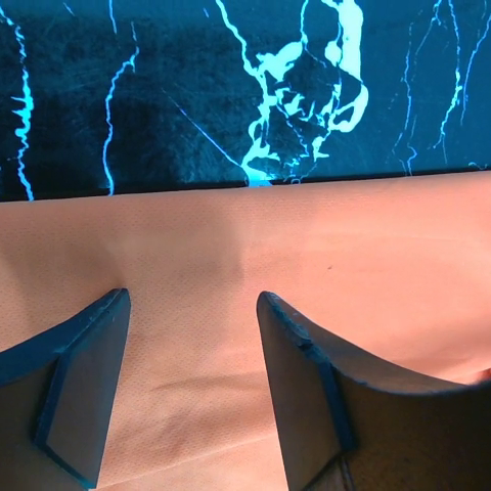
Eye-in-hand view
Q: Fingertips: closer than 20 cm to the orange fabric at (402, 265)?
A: Yes
